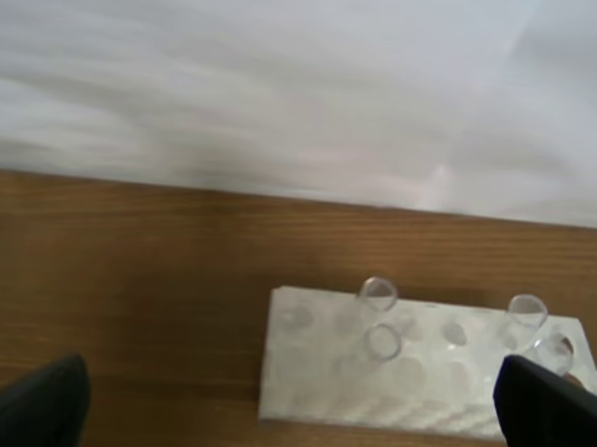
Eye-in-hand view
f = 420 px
1. Find the depth of pixel [74, 95]. A rough figure will do.
About 31 cm
2. Give me the depth of the white perforated plastic rack at [427, 388]. A rough figure will do.
About 22 cm
3. Compare pixel [119, 124] with pixel [451, 74]: which one is closer to the camera?
Pixel [451, 74]
4. Camera-to-pixel [549, 147] range? A rough figure will do.
About 33 cm
